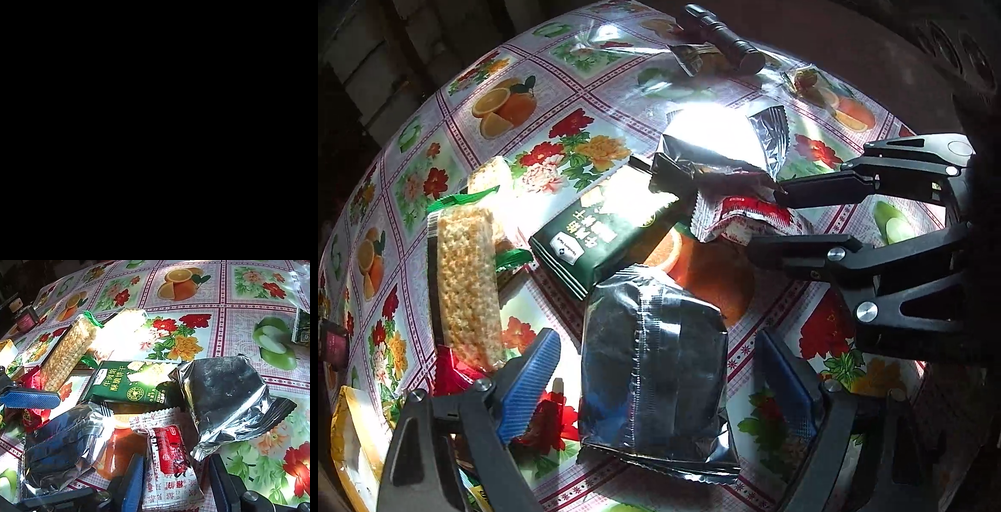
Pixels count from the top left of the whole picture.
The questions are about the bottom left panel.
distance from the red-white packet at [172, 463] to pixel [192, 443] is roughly 2 cm
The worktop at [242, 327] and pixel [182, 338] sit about 7 cm from each other.
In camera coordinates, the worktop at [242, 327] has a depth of 21 cm.
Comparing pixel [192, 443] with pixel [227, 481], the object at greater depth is pixel [192, 443].
